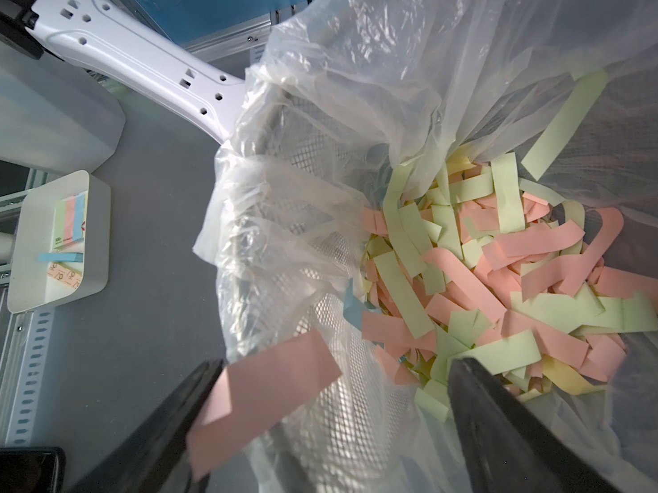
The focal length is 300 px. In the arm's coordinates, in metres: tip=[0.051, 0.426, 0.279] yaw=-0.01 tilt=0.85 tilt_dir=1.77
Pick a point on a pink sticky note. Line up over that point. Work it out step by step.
Pink sticky note: pixel (619, 283)
Going straight down, the gripper lands at: (377, 351)
Offset right in the image ≈ 0.171 m
Offset up in the image ≈ 0.044 m
Image right, in the arm's axes = (cos(yaw), sin(yaw)) = (cos(-0.01), sin(-0.01)) = (1.000, -0.010)
Image up, in the arm's axes = (-sin(yaw), cos(yaw)) = (0.010, 1.000)
Move = offset right * image right + offset up * image up = 0.171 * (1.000, -0.010) + 0.044 * (0.010, 1.000) = (0.171, 0.042) m
Goal = tip + move = (0.051, 0.426) + (0.171, 0.042) = (0.222, 0.468) m
Length of the move = sqrt(0.171^2 + 0.042^2) = 0.176 m
Lined up before the move (within 0.02 m)? 0.176 >= 0.02, so no
